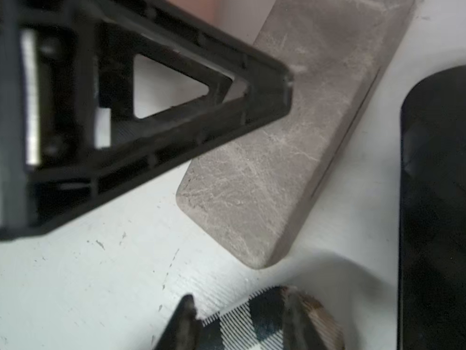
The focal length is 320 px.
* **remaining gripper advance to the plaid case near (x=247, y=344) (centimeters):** 2.4
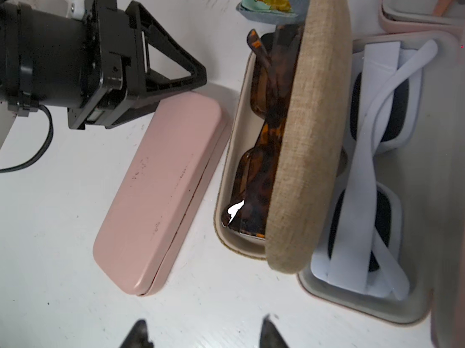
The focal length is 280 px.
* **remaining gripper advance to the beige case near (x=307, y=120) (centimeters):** 7.5
